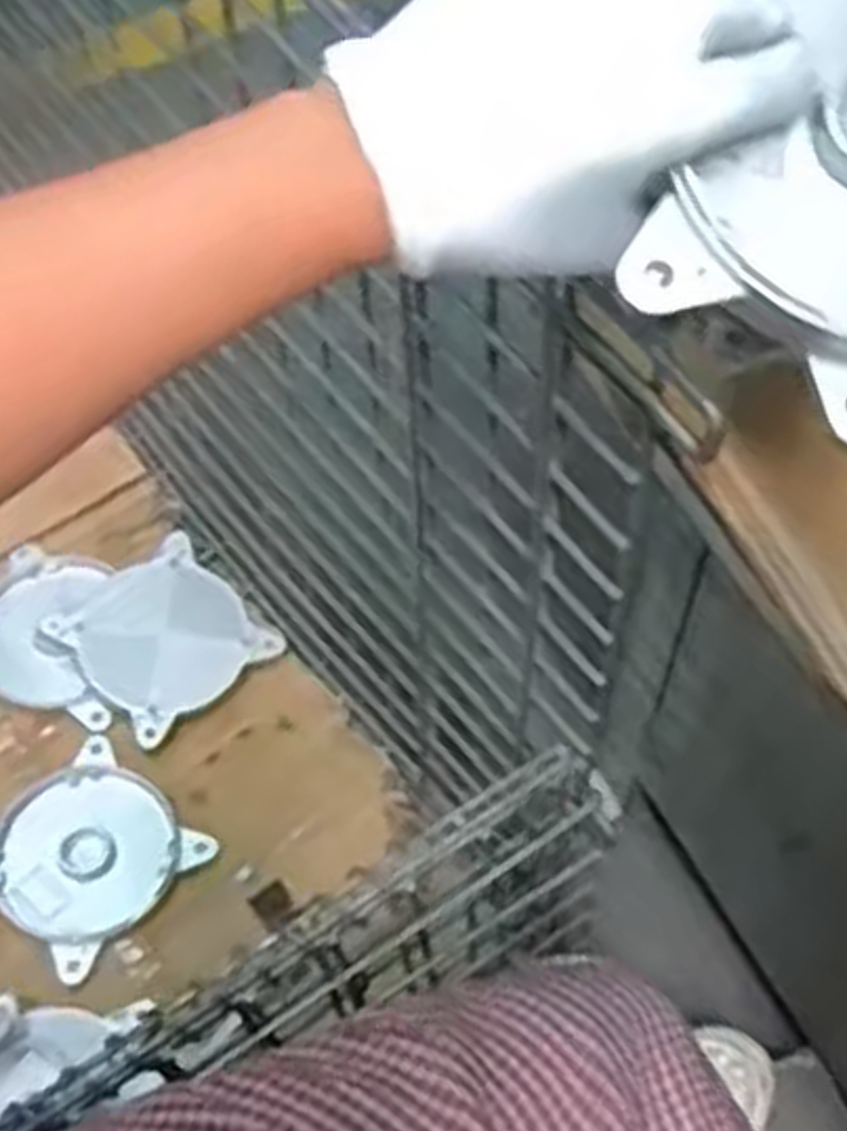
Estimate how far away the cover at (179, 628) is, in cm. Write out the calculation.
Opposite edges: (90, 691), (232, 586)
True size ≈ 14.7 cm
Apparent size = √((232 - 90)² + (691 - 586)²) = 177 px
Focal length ≈ 1460 px
Depth = focal length × true size / apparent size = 1460 × 14.7 / 177 = 121.3 cm
